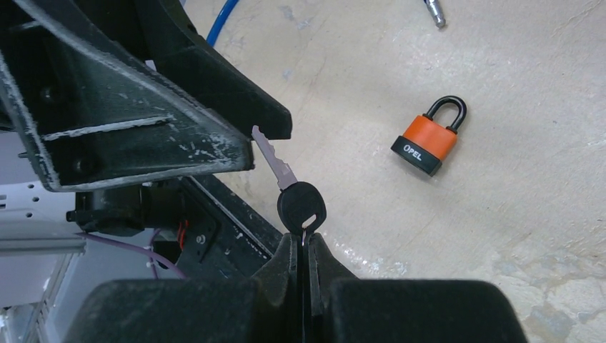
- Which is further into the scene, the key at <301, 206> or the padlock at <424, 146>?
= padlock
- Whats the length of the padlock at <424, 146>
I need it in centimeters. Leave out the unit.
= 7.4
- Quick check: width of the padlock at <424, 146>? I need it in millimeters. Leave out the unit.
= 42
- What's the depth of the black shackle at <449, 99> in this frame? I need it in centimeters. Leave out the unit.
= 28.4
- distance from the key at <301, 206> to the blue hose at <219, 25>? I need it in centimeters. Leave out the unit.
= 48.1
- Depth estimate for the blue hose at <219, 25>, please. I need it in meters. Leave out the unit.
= 0.513
